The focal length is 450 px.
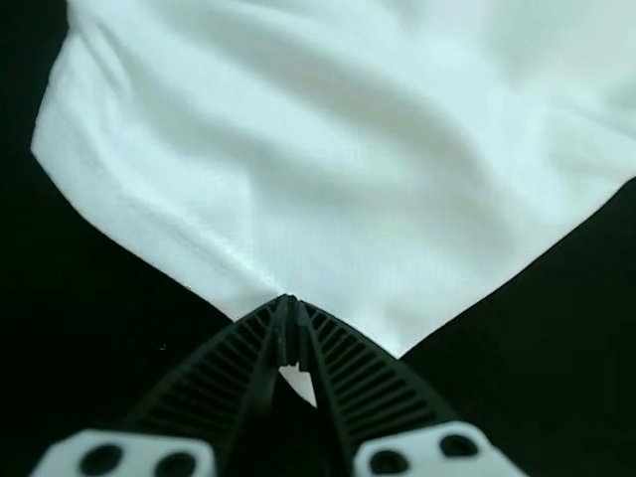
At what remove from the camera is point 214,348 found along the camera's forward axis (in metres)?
0.103

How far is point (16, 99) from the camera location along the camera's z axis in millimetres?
128

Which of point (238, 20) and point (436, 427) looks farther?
point (238, 20)

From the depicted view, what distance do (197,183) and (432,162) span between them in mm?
71

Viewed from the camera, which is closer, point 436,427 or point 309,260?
point 436,427

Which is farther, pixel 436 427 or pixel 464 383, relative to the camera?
pixel 464 383

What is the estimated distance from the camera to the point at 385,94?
131 mm

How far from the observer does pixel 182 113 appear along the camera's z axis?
0.129 metres

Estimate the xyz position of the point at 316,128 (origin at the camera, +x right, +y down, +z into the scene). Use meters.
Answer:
(0.001, -0.030, 0.131)

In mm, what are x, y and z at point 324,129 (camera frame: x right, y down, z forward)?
(3, -30, 131)

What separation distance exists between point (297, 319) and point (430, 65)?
8.2cm

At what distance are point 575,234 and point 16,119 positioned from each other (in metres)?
0.171

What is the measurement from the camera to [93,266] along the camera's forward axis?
0.140m

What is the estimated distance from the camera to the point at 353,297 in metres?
0.141

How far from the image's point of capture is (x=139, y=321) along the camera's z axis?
144 millimetres

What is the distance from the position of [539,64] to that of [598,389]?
11.0 centimetres

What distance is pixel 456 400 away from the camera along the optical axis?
0.157 meters

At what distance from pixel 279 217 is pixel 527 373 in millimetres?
99

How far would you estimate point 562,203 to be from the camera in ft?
0.460

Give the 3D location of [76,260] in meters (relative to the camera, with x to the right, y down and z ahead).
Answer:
(-0.073, 0.009, 0.140)

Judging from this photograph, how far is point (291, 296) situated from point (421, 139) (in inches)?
2.38
